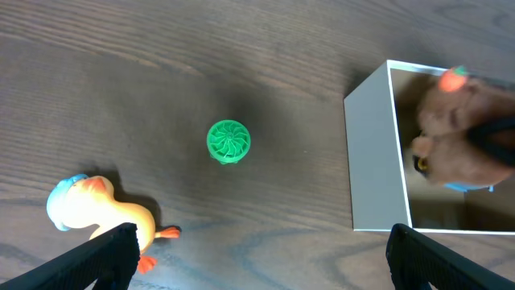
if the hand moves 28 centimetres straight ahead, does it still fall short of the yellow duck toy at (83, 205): No
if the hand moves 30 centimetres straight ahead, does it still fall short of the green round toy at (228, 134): No
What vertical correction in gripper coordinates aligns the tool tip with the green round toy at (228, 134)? Down: 5.1 centimetres
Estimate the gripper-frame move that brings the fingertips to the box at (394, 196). Right: 13.4 centimetres, down: 8.7 centimetres and forward: 13.9 centimetres
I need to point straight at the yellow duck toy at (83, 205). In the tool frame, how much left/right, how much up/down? Left: 16.5 centimetres and down: 8.5 centimetres
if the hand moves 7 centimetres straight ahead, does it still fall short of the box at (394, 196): Yes
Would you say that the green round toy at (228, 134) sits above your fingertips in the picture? Yes
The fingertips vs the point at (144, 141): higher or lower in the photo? Lower
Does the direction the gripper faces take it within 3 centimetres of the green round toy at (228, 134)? No
